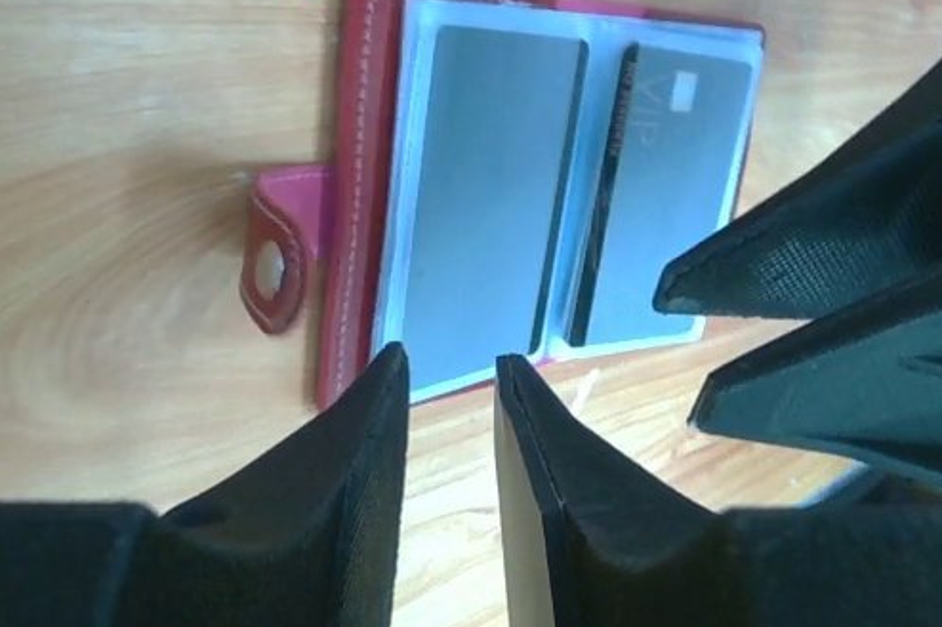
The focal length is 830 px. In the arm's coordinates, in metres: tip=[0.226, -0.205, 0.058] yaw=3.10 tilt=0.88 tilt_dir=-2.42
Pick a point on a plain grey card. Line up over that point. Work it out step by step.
Plain grey card: at (481, 182)
Where the gripper would land: (313, 296)
Gap right in the image ~ 0.041 m
Gap up in the image ~ 0.023 m
Image right, in the arm's axes = (cos(yaw), sin(yaw)) = (cos(3.10), sin(3.10)) = (-0.999, 0.042)
Image up, in the arm's axes = (-sin(yaw), cos(yaw)) = (-0.042, -0.999)
Move = gap right * image right + gap up * image up = 0.041 * (-0.999, 0.042) + 0.023 * (-0.042, -0.999) = (-0.042, -0.021) m
Goal = tip + move = (0.226, -0.205) + (-0.042, -0.021) = (0.184, -0.226) m
Length of the move = sqrt((-0.042)**2 + (-0.021)**2) = 0.047 m
Already lined up (within 0.02 m)? 0.047 >= 0.02, so no
